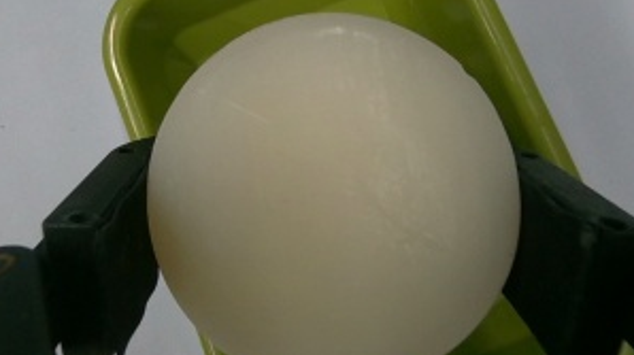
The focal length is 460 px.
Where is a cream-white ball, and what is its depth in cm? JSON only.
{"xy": [335, 181], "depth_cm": 6.6}
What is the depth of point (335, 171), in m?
0.066
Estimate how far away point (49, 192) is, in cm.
14.9
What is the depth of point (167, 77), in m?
0.129
